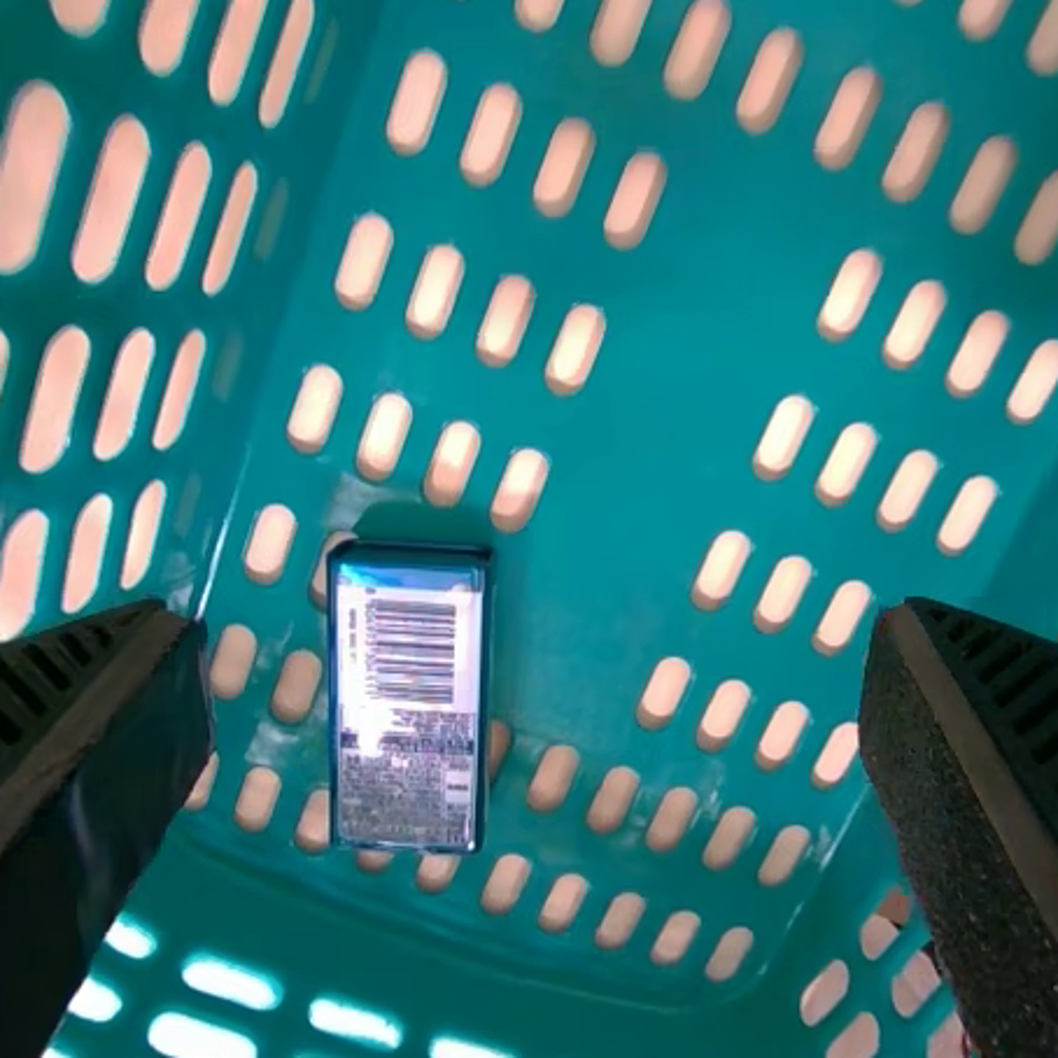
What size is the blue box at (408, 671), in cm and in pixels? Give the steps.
Actual size ≈ 7.7 cm
Opposite edges: (408, 544), (408, 849)
Size in the image = 849 − 544 = 305 px
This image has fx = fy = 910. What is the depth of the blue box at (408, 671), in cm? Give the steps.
Depth = focal length × actual size / size in the image = 910 × 7.7 / 305 = 23.0 cm
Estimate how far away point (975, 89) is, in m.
0.207
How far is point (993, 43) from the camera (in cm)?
20.5
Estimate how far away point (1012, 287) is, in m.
0.220
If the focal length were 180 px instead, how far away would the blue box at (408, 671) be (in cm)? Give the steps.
Depth = focal length × actual size / size in the image = 180 × 7.7 / 305 = 4.5 cm
